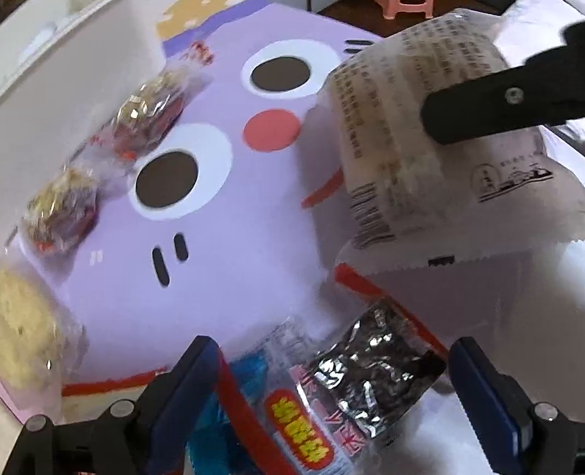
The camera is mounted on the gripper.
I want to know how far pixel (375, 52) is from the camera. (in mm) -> roughly 131 millimetres
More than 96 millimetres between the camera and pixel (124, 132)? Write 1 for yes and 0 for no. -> 1
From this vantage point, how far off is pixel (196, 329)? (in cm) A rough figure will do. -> roughly 15 centimetres
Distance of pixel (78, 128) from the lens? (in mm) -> roughly 188 millimetres
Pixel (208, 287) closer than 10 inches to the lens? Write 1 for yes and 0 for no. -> 1
